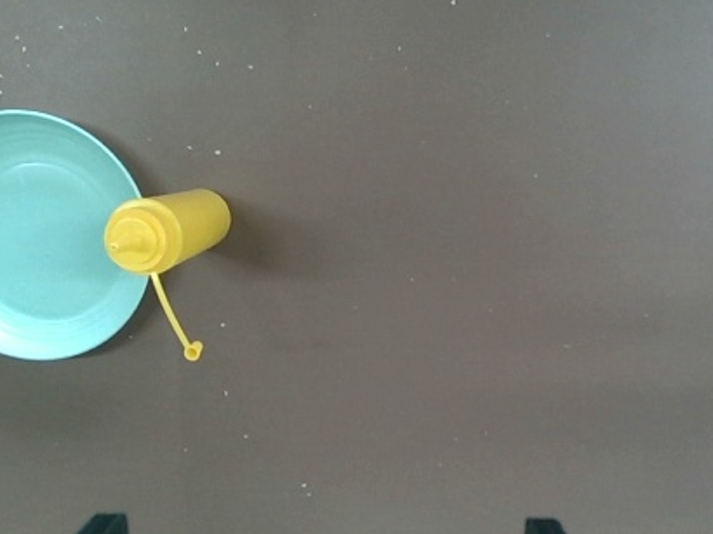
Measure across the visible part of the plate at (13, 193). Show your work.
Physical size: about 19.8 cm
Edges: (11, 109), (34, 359)
Apparent size = sqrt((34 - 11)^2 + (359 - 109)^2) = 251 px
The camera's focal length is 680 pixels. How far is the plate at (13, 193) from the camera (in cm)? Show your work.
Distance = focal length * physical size / apparent size = 680 * 19.8 / 251 = 53.6 cm
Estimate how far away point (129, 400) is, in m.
0.581
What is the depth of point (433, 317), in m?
0.560
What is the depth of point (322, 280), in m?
0.555
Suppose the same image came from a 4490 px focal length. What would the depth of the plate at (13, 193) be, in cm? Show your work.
Distance = focal length * physical size / apparent size = 4490 * 19.8 / 251 = 354.2 cm
